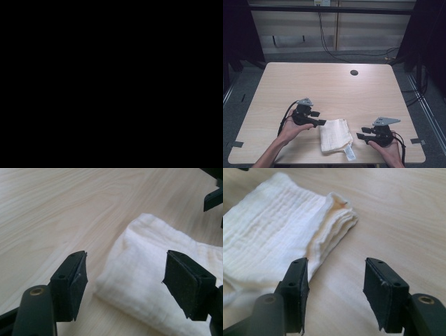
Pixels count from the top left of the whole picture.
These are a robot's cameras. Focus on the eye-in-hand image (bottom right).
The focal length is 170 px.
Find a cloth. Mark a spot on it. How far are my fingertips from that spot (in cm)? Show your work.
Where the fingertips would meet: at (335, 270), depth ~ 11.2 cm
Cloth: at (274, 233), depth ~ 20.1 cm
Ahead = object depth - fingertip depth = 20.1 - 11.2 = 8.9 cm
Right of the fingertips ~ -6.4 cm
Down from the fingertips ~ -3.9 cm
Straight-line distance = sqrt(ahead**2 + right**2 + down**2) = sqrt(8.9**2 + (-6.4)**2 + (-3.9)**2) = 11.6 cm
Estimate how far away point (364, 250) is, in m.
0.166
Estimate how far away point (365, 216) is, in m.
0.189
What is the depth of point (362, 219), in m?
0.188
